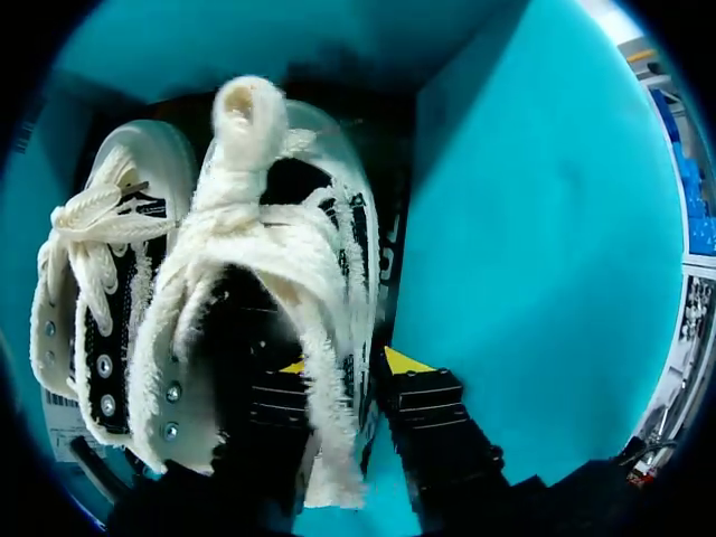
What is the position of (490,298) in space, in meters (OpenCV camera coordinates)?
(0.046, 0.011, 0.074)

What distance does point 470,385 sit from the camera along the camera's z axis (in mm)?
75

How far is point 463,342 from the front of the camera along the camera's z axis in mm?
84

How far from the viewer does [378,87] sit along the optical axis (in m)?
0.13

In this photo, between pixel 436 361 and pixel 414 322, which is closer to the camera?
pixel 436 361

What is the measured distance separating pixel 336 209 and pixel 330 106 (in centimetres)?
9.6

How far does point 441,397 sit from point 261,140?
111 mm

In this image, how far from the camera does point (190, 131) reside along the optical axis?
12.1cm

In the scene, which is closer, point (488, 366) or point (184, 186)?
point (488, 366)

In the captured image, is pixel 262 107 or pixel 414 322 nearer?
pixel 262 107

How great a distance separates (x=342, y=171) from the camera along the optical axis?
99 millimetres

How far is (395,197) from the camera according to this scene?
5.61 inches

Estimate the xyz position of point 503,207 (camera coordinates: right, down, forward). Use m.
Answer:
(0.049, -0.020, 0.069)

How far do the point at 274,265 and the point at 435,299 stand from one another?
0.07 meters

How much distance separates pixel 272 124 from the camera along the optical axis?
66mm

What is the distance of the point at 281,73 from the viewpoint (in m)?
0.11

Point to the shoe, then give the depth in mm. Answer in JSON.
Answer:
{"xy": [258, 256], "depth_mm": 70}

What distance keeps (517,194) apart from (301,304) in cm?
8.1
